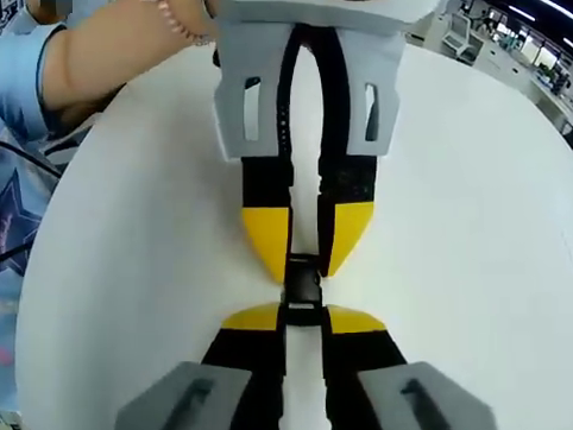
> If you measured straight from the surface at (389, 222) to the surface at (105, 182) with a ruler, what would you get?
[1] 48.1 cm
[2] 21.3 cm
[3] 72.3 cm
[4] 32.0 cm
2
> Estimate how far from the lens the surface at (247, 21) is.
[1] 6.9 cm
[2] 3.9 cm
1
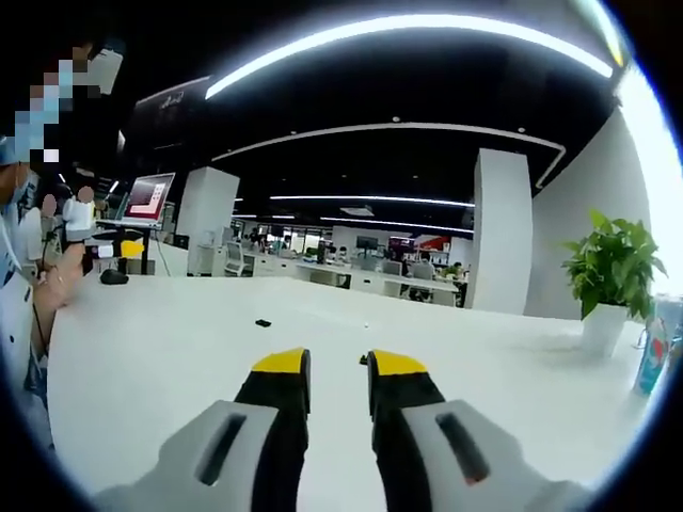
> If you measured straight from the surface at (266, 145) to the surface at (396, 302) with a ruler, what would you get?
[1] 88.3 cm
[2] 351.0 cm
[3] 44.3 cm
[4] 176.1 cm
2
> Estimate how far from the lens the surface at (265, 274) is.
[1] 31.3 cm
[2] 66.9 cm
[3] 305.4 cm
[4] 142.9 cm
3
